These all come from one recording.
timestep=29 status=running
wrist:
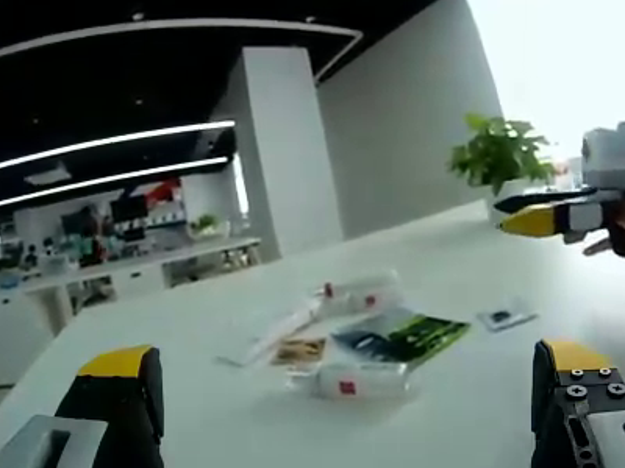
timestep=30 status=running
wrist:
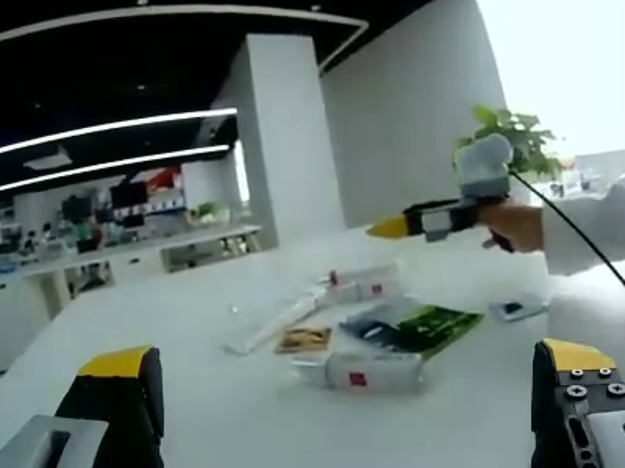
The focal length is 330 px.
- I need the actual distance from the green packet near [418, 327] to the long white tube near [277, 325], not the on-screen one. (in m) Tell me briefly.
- Around 0.18 metres.
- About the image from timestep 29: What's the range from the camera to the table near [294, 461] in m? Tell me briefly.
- 0.21 metres, roughly.
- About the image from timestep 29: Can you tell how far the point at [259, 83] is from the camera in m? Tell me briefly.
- The point at [259, 83] sits about 2.79 metres away.
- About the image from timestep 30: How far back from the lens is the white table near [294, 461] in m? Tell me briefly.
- Approximately 0.19 metres.
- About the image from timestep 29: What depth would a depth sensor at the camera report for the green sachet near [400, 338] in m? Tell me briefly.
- The camera is 0.39 metres from the green sachet near [400, 338].
